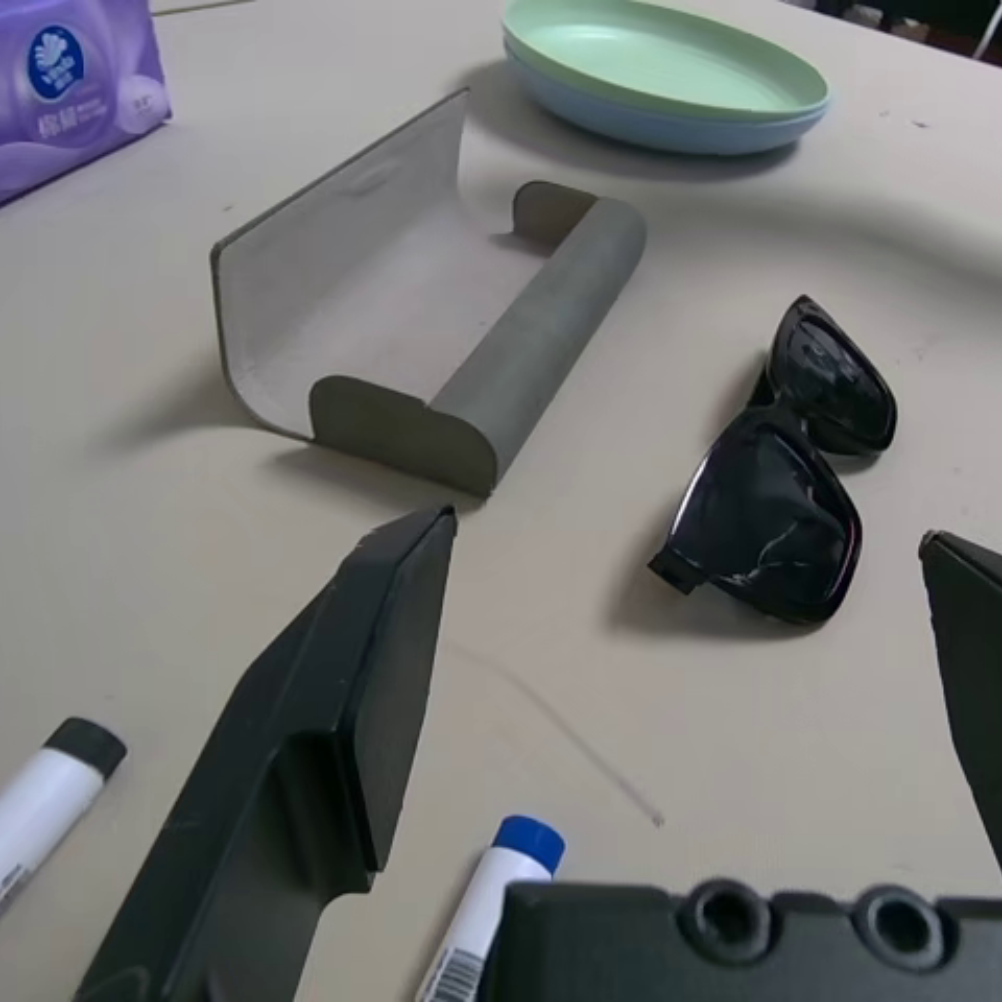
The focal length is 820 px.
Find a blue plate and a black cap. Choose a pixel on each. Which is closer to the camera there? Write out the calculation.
Blue plate: pixel (681, 134), depth ≈ 41.3 cm
Black cap: pixel (78, 740), depth ≈ 15.7 cm
Depths: 15.7 < 41.3
Answer: black cap
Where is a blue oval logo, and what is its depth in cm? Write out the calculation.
Pixel: (55, 53)
Edge pixels: (28, 62), (84, 62)
Size in pixels = 84 - 28 = 56 px
Real size ≈ 2.1 cm
Depth = focal length * real size / size in pixels = 820 * 2.1 / 56 = 30.8 cm
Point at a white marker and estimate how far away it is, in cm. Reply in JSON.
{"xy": [49, 794], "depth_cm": 15.0}
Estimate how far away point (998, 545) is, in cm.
25.9
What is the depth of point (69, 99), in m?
0.316
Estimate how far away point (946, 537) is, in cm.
12.1
